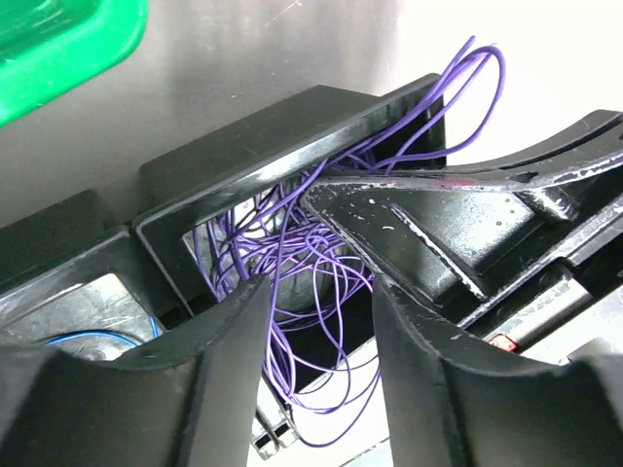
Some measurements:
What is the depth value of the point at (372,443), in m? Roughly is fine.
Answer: The point at (372,443) has a depth from the camera of 0.41 meters.
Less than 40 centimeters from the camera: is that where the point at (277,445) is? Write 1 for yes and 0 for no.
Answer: 1
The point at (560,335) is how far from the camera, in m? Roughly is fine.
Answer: Looking through the camera, the point at (560,335) is about 0.12 meters away.
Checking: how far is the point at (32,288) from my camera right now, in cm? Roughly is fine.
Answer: The point at (32,288) lies at roughly 10 centimeters from the camera.
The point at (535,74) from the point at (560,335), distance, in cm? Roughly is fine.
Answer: The segment joining the point at (535,74) and the point at (560,335) has a length of 25 centimeters.
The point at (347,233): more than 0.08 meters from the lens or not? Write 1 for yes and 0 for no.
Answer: 1
